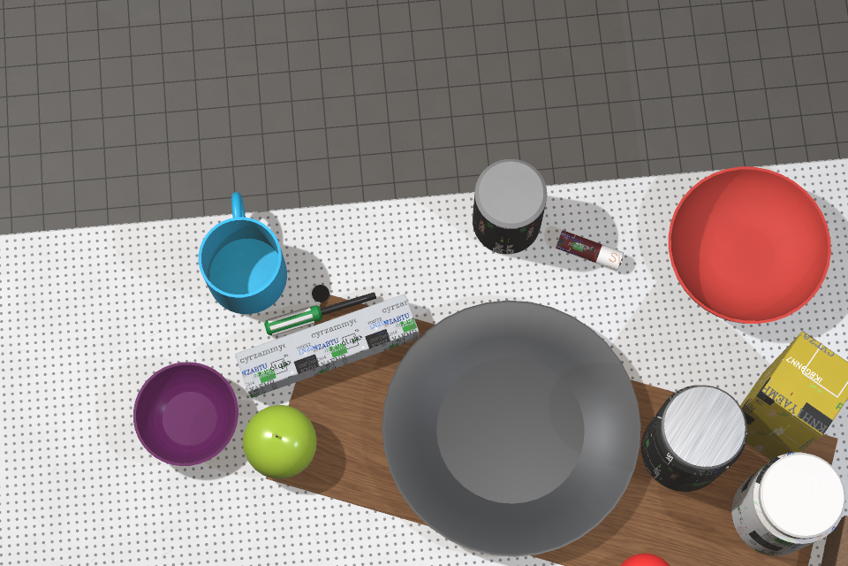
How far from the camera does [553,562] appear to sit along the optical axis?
70.98 inches

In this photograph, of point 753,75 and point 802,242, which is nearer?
point 802,242

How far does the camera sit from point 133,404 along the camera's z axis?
1.84 meters

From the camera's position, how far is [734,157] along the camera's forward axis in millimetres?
2771

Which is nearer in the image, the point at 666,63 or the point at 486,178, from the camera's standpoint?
the point at 486,178

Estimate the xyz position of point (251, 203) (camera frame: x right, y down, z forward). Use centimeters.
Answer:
(-27.2, -12.4, 275.6)

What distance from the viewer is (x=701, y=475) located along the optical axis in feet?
5.56

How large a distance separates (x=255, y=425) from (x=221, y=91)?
44.52 inches

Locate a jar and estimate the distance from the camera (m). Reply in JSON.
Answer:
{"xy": [789, 504], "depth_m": 1.666}

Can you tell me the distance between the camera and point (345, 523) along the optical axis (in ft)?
5.95

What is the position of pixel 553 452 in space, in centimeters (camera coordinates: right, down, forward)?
(13.5, 17.6, 182.7)

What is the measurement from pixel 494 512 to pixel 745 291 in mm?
358

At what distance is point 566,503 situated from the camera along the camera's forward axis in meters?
1.81

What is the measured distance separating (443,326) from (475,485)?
0.552 feet

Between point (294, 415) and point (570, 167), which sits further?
point (570, 167)

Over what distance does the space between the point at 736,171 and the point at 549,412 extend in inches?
12.74

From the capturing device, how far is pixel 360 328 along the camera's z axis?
1825 mm

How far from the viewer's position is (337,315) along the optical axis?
1867 millimetres
